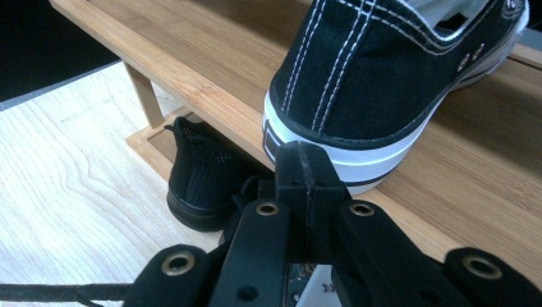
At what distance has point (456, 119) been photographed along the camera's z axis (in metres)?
0.169

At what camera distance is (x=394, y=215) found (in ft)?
0.406

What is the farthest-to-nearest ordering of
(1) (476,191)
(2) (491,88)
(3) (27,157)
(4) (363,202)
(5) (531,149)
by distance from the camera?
(3) (27,157), (2) (491,88), (5) (531,149), (1) (476,191), (4) (363,202)

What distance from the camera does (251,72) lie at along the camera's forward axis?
187 millimetres

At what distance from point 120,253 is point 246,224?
0.919ft

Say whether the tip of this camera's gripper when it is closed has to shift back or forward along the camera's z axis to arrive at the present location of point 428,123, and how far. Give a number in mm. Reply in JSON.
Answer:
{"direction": "forward", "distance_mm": 54}

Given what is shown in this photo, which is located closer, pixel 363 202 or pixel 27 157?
pixel 363 202

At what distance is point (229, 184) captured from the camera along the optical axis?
0.856 feet

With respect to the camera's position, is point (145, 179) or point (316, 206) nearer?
point (316, 206)

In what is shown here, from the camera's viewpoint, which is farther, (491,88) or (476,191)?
(491,88)

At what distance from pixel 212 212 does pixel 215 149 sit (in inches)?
2.87

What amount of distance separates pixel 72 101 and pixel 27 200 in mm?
173

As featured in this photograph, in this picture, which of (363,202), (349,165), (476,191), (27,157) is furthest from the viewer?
(27,157)

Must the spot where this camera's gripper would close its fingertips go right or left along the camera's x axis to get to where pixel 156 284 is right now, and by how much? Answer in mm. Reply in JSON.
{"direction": "left", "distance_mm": 30}

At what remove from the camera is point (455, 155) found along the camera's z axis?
0.150 metres

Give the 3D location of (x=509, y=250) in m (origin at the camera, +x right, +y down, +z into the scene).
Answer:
(0.102, 0.041, 0.117)

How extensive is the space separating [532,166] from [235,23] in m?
0.219

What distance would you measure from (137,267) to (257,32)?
0.253 m

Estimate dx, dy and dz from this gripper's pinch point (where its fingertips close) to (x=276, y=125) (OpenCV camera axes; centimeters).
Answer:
(-0.6, -1.8, 0.1)

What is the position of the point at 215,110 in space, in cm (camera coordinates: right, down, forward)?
(-3.0, -2.3, 15.4)

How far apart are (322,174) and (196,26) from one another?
0.190 meters

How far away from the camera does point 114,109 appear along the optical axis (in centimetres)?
42.0

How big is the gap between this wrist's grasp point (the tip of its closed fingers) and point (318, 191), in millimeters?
35

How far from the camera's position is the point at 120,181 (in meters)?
0.342

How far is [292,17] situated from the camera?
24.2 centimetres

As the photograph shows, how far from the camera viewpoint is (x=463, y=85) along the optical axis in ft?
0.612

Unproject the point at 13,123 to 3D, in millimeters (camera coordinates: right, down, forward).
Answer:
(-364, -42, 391)
